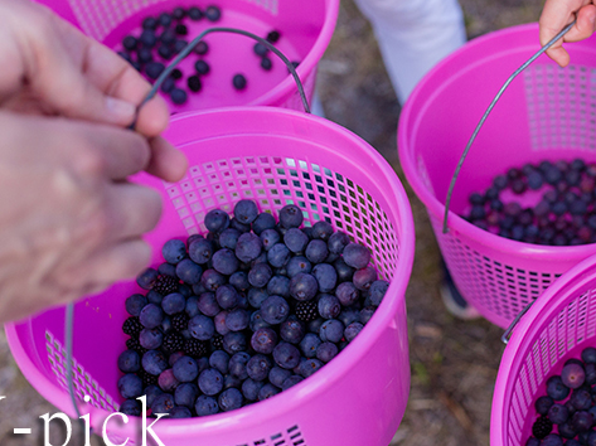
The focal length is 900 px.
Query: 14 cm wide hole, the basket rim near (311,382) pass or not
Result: no
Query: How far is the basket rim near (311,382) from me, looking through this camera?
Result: approximately 17.5 in
